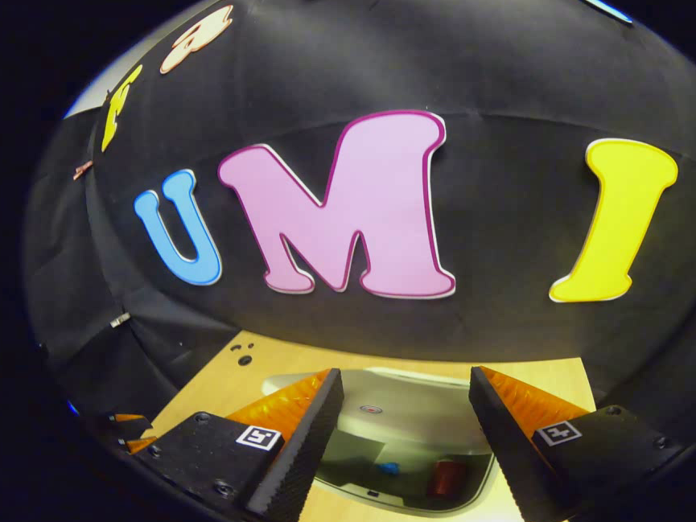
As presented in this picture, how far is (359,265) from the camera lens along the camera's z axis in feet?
1.268

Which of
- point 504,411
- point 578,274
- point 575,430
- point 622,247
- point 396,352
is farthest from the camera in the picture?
point 396,352

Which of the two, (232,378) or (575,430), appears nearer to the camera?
(575,430)

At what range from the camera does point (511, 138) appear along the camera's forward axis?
7.98 inches

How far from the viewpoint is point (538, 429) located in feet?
0.183

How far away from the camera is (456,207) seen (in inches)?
11.00

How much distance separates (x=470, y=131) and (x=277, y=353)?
80.1 cm

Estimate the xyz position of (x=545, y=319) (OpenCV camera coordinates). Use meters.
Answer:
(0.334, 0.118, 0.342)

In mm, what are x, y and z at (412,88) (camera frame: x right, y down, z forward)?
(56, -211, 214)

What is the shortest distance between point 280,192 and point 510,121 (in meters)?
0.309

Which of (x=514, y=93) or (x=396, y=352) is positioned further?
(x=396, y=352)

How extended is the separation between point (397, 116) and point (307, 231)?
0.219 metres

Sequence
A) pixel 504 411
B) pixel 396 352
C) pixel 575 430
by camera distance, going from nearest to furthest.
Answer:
pixel 575 430
pixel 504 411
pixel 396 352

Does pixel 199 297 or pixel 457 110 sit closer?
pixel 457 110

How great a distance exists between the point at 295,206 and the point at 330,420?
313mm

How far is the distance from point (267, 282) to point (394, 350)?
33.3 cm

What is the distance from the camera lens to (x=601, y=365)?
362 mm

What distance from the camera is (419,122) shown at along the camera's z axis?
233 mm

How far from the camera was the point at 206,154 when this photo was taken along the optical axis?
360 mm

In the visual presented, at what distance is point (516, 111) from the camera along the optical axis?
0.594 feet

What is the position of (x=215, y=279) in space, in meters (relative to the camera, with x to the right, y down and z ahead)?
(-0.315, 0.046, 0.551)

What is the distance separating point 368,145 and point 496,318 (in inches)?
14.24

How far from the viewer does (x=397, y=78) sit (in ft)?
0.697
